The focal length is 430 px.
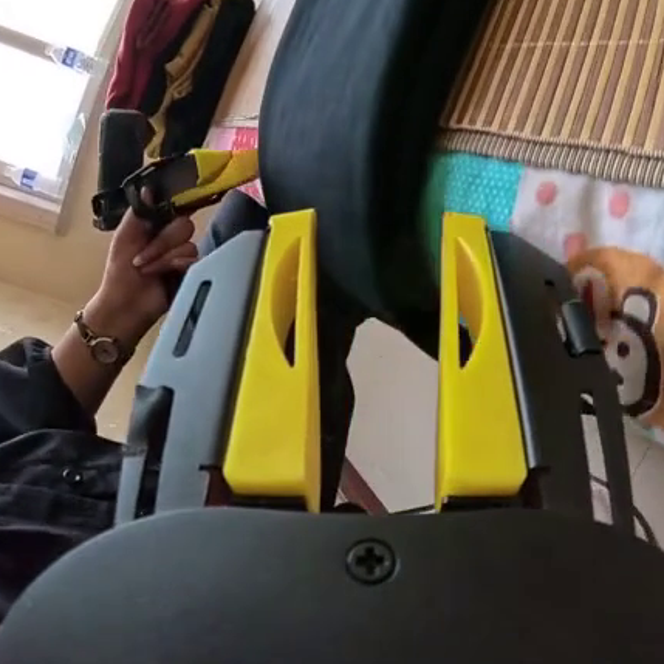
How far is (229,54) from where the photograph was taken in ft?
2.146

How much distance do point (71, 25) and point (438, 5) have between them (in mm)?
1724

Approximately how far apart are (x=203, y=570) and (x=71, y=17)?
6.083ft

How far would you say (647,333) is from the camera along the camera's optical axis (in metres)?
0.109

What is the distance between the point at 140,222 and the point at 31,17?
1601 mm

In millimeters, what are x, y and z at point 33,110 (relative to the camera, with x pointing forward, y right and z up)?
(1242, -1143, 739)

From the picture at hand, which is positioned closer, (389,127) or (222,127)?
(389,127)

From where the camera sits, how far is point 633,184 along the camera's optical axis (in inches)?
4.07

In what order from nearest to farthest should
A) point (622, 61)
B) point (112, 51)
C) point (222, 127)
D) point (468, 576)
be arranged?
point (468, 576), point (622, 61), point (222, 127), point (112, 51)

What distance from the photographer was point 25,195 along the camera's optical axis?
1.308 metres

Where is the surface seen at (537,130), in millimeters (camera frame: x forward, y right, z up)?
(133, 75, 71)

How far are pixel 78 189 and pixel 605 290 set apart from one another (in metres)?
1.661

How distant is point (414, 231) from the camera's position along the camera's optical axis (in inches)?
7.55

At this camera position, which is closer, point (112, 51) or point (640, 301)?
point (640, 301)

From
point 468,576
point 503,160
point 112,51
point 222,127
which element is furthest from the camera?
point 112,51

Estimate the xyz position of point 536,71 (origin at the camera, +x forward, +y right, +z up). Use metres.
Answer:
(0.133, 0.079, 0.097)

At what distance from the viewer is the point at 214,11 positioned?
2.018 ft

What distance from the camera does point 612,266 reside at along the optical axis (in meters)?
0.117

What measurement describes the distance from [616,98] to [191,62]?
746 millimetres

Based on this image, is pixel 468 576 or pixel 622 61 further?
pixel 622 61

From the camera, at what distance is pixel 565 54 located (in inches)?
4.79

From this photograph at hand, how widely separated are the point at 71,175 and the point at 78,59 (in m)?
0.426

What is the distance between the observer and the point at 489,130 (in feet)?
0.491
